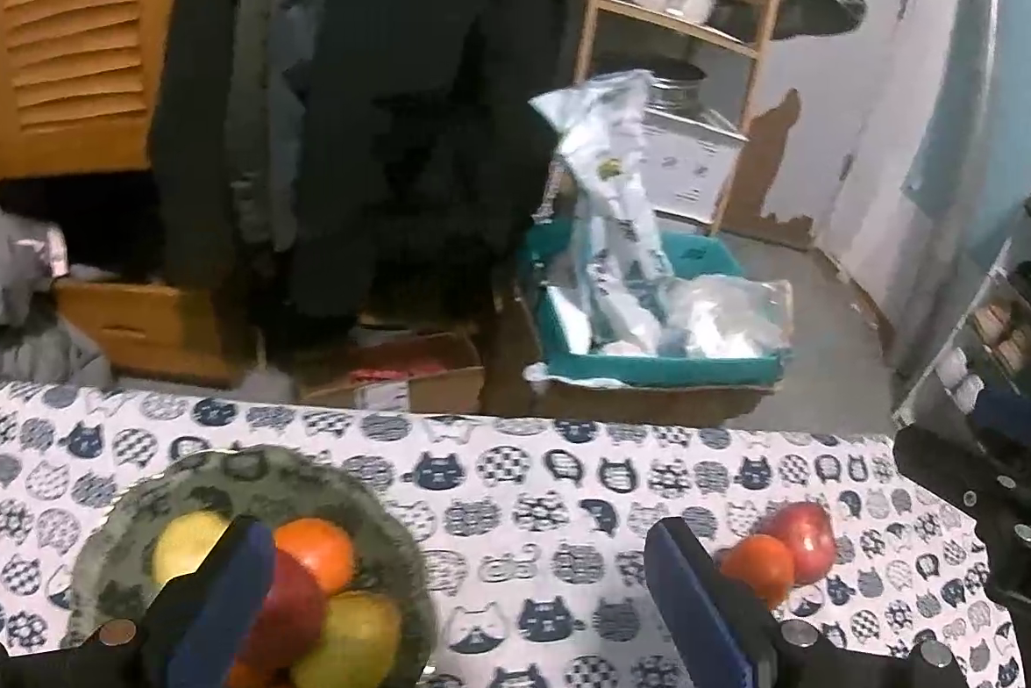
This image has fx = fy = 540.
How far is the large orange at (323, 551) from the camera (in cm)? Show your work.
Physical size ≈ 5.3 cm
Opposite edges: (292, 520), (351, 579)
Apparent size = √((351 − 292)² + (579 − 520)²) = 83 px
Distance = focal length × physical size ÷ apparent size = 540 × 5.3 ÷ 83 = 34.5 cm
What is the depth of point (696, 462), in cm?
44.8
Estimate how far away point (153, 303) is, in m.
0.759
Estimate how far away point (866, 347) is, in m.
1.355
